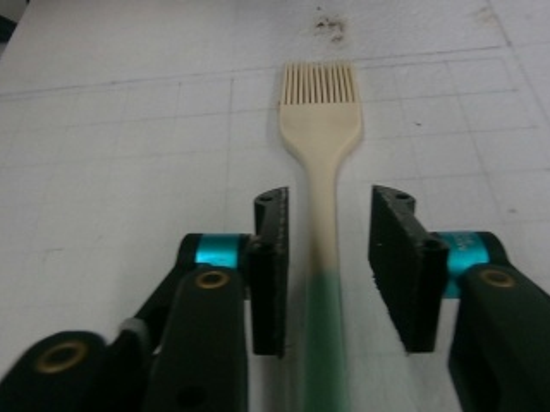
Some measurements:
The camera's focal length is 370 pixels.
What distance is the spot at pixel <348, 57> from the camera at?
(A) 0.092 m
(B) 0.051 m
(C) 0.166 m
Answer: C
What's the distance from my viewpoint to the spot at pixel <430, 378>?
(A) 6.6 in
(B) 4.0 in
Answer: B
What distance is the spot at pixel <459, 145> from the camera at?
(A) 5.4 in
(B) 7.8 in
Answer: A
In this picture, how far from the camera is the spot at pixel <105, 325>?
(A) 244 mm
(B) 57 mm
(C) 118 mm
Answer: C
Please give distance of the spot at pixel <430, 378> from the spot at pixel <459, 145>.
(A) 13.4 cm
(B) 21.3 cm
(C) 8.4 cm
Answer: C
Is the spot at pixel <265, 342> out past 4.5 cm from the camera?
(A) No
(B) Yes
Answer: B
